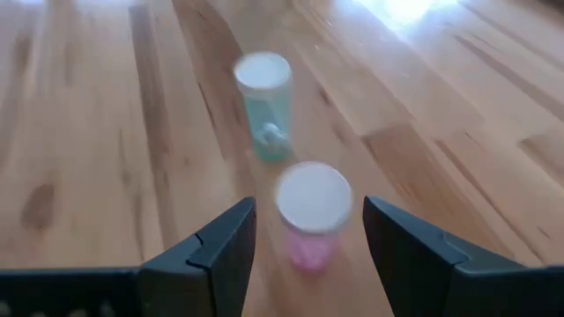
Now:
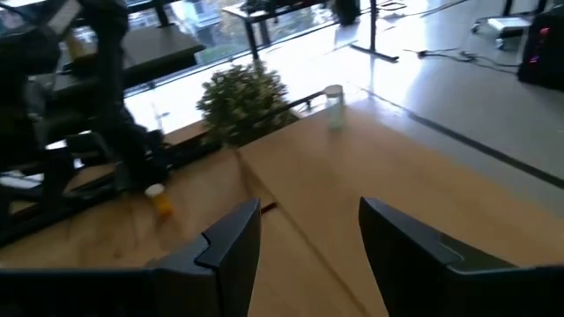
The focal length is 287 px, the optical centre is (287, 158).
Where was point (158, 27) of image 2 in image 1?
out of view
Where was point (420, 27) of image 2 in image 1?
out of view
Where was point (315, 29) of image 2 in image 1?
out of view
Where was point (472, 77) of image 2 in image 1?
out of view
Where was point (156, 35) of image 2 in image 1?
out of view
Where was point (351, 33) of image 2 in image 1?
out of view
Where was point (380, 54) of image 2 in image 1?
out of view
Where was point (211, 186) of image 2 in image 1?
out of view
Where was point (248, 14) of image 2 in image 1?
out of view
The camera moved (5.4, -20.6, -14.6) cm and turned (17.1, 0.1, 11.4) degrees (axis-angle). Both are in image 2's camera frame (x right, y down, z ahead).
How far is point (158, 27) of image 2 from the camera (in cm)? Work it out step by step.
Match in image 1: out of view, so can't triangulate
Estimated depth ≈ 129.0 cm
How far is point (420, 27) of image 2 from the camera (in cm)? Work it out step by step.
Match in image 1: out of view, so can't triangulate
Estimated depth ≈ 348.8 cm
